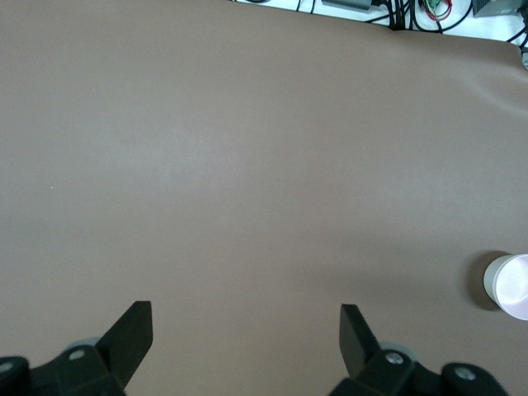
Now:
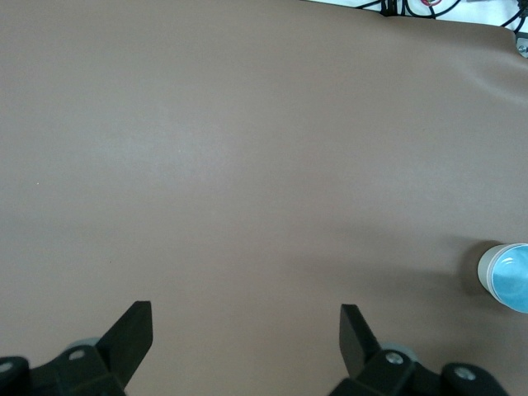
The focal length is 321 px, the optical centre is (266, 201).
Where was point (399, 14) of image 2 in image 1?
[407, 28]
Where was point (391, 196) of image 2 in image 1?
[398, 206]
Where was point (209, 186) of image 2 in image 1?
[219, 192]
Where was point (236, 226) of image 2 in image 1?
[245, 232]
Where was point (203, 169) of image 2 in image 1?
[213, 176]
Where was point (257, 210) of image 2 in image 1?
[266, 217]
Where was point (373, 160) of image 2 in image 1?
[380, 170]
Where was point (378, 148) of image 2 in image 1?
[385, 158]
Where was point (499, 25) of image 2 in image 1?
[505, 40]
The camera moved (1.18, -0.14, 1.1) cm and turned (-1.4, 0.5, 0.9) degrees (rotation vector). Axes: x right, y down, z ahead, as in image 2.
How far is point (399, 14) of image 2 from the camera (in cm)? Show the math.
Match in image 1: (407, 28)
Lens distortion: small
Without the rotation = (407, 28) rotated by (1.4, -0.5, -0.9) degrees = (403, 16)
Shift in x = 403 - 399 = 4 px, too small to triangulate
Estimated depth ≈ 59.8 cm
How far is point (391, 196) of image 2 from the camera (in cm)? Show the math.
Match in image 1: (398, 206)
Lens distortion: small
Without the rotation = (398, 206) rotated by (1.4, -0.5, -0.9) degrees = (395, 196)
Shift in x = 395 - 391 = 4 px, too small to triangulate
Estimated depth ≈ 61.3 cm
